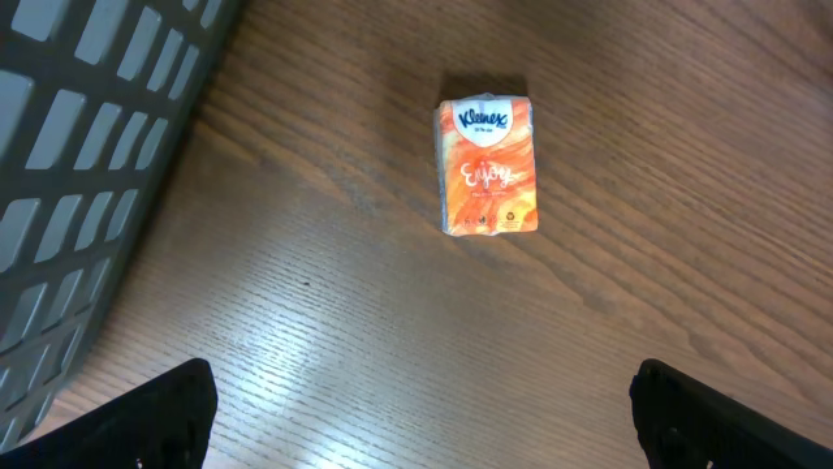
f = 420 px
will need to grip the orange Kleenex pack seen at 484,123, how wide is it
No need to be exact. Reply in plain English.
For the orange Kleenex pack seen at 484,123, the width is 2 inches.
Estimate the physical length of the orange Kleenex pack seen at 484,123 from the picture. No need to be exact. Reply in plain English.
The object referred to as the orange Kleenex pack seen at 484,123 is roughly 3 inches long.
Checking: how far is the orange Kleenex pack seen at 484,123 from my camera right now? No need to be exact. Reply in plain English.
The camera sees the orange Kleenex pack seen at 484,123 at a depth of 9 inches.
